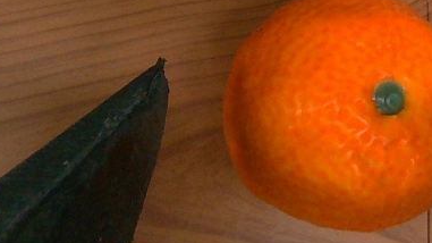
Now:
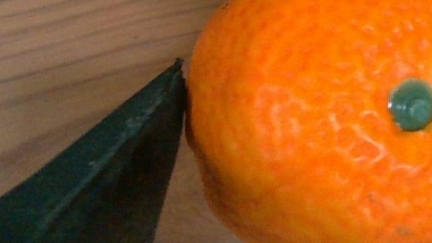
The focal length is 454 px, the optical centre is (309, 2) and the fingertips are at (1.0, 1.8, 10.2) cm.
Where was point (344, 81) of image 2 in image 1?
[343, 78]
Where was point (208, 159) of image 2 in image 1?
[246, 132]
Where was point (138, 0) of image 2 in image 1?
[184, 29]
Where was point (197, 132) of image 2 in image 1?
[239, 115]
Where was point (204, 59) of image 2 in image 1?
[245, 64]
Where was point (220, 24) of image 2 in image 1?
[258, 41]
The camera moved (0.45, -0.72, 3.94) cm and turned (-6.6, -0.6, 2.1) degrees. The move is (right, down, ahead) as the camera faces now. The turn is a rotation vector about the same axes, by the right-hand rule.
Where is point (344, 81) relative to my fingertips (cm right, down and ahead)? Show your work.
Match in image 1: (343, 78)
Lens distortion: small
Without the rotation = (343, 78) rotated by (6.6, 0.6, -2.1) degrees = (349, 24)
Parallax in y = 24 - 81 = -57 px
Pixels from centre = 24 - 2 = 22 px
Depth = (focal length · move down - pixels from centre · move ahead) / parallax = (454 · (-0.72) - 22 · 3.94) / (-57) = (-326.88 - 86.68) / (-57) = -413.56 / (-57) = 7.3 cm
Right of the camera = (x - centre x) · depth / focal length = (344 - 309) · 7.3 / 454 = 0.6 cm
Down from the camera = (y - centre y) · depth / focal length = (81 - 2) · 7.3 / 454 = 1.3 cm
Offset = (right, down, depth) - fingertips = (0.6, 1.3, 7.3) - (1.0, 1.8, 10.2) = (-0.4, -0.5, -2.9) cm
Is that point where the fingertips would close? no
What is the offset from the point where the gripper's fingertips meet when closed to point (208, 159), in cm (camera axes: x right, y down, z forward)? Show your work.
Match in image 1: (246, 132)
Lens distortion: small
Without the rotation = (246, 132) rotated by (6.6, 0.6, -2.1) degrees = (256, 79)
Parallax in y = 79 - 159 = -80 px
Pixels from centre = 79 - 2 = 77 px
Depth = (focal length · move down - pixels from centre · move ahead) / parallax = (454 · (-0.72) - 77 · 3.94) / (-80) = (-326.88 - 303.38) / (-80) = -630.26 / (-80) = 7.9 cm
Right of the camera = (x - centre x) · depth / focal length = (208 - 309) · 7.9 / 454 = -1.8 cm
Down from the camera = (y - centre y) · depth / focal length = (159 - 2) · 7.9 / 454 = 2.7 cm
Offset = (right, down, depth) - fingertips = (-1.8, 2.7, 7.9) - (1.0, 1.8, 10.2) = (-2.8, 0.9, -2.3) cm
Is that point where the fingertips would close? maybe
